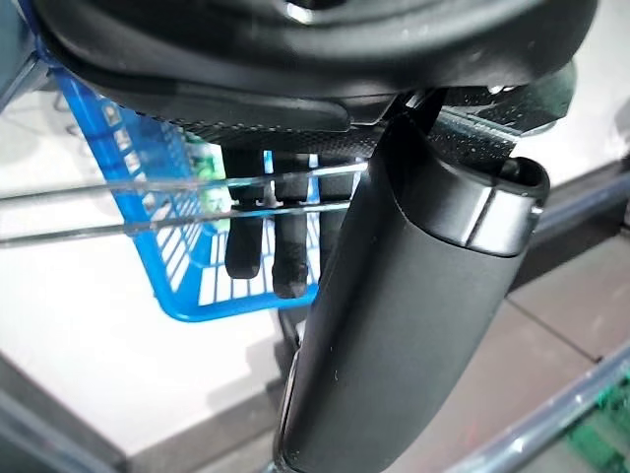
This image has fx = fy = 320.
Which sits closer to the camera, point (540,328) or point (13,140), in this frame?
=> Point (13,140) is closest.
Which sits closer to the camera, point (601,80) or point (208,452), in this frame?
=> Point (208,452) is closest.
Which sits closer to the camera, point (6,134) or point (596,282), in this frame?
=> Point (6,134) is closest.
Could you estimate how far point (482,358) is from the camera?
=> Close to 0.979 meters.
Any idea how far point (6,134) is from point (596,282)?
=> Around 1.711 meters.
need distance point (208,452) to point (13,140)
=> Looks like 0.912 meters.
